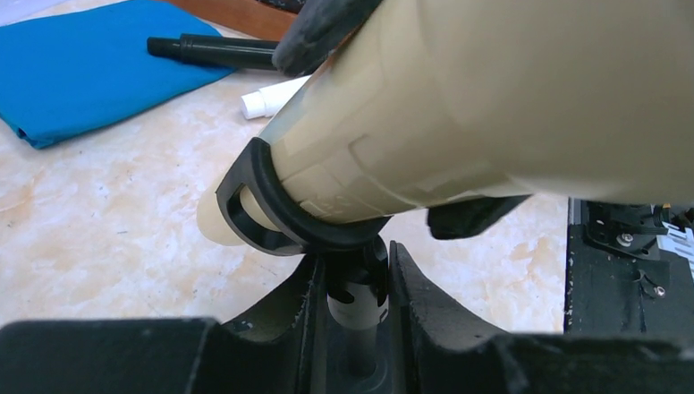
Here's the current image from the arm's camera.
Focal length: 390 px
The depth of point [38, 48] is 427 millimeters.
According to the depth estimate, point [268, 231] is 130 millimeters from the camera.
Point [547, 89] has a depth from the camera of 48 millimeters.
